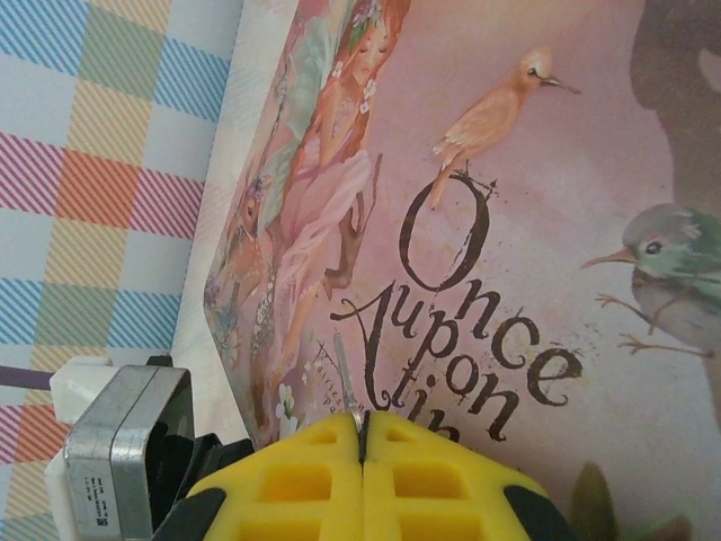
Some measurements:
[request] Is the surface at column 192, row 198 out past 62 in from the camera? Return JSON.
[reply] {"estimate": false}
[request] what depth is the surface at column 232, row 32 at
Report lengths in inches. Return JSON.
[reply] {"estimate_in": 24.6}
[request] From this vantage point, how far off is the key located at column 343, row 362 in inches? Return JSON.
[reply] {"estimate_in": 4.8}
